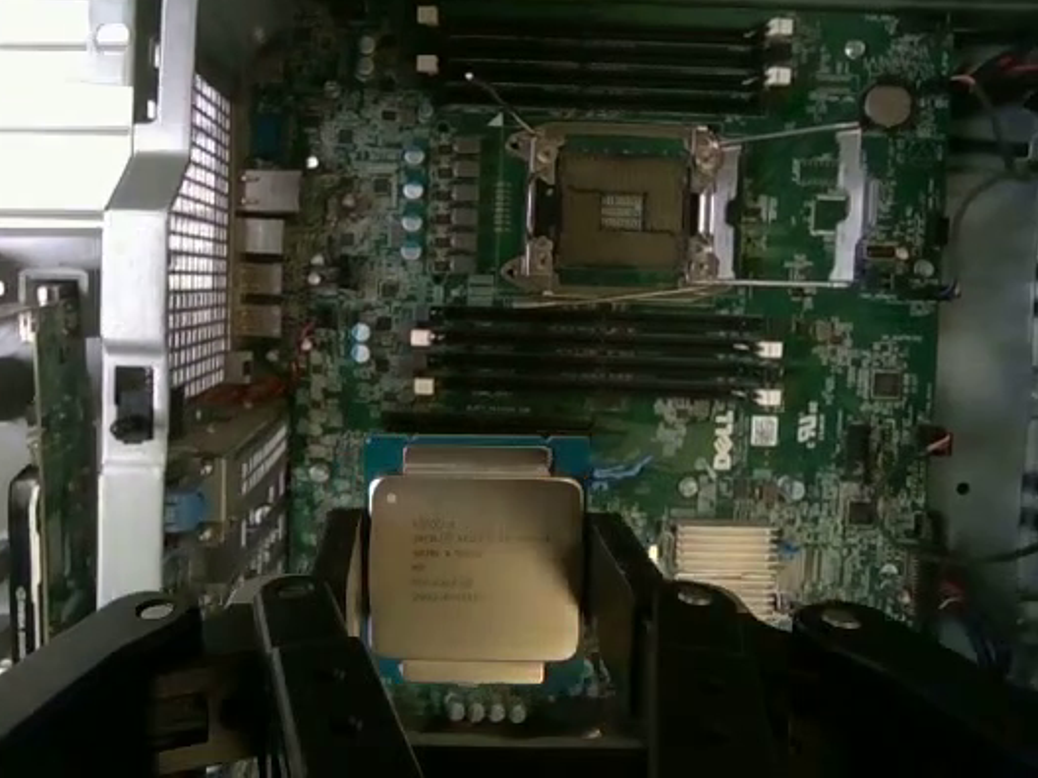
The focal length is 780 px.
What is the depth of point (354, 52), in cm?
34.4
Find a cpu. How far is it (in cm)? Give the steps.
Location: (474, 568)
Opposite edges: (464, 681), (468, 436)
Size in the image = sqrt((468 - 464)^2 + (681 - 436)^2) = 245 px
Actual size: about 4.5 cm
Depth = focal length * actual size / size in the image = 780 * 4.5 / 245 = 14.3 cm
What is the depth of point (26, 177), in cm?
36.6
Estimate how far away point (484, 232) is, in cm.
34.5
